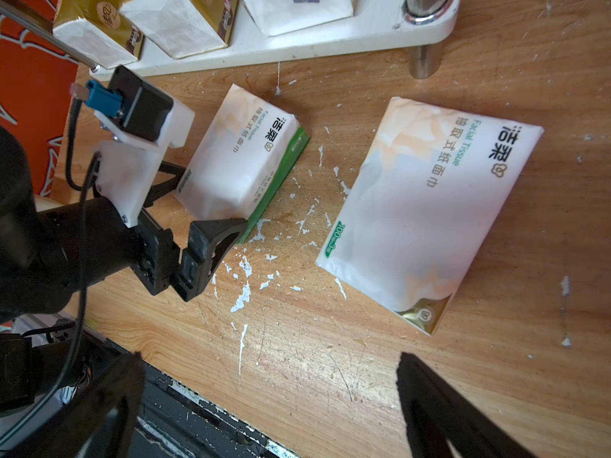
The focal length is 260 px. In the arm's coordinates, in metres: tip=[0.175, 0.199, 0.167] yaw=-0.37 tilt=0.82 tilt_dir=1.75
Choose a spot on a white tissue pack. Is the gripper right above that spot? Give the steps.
White tissue pack: at (445, 161)
Spot straight below the gripper: (359, 319)
Offset right in the picture ~ 0.071 m
Offset up in the picture ~ 0.103 m
Picture right, in the arm's axes = (cos(yaw), sin(yaw)) = (cos(-0.37), sin(-0.37)) = (0.932, -0.362)
Picture up, in the arm's axes = (-sin(yaw), cos(yaw)) = (0.362, 0.932)
Move = offset right * picture right + offset up * picture up = 0.071 * (0.932, -0.362) + 0.103 * (0.362, 0.932) = (0.103, 0.070) m
Goal = tip + move = (0.175, 0.199) + (0.103, 0.070) = (0.278, 0.269) m
Distance to move = sqrt(0.103**2 + 0.070**2) = 0.125 m
Lined up (within 0.02 m)? 0.125 >= 0.02, so no
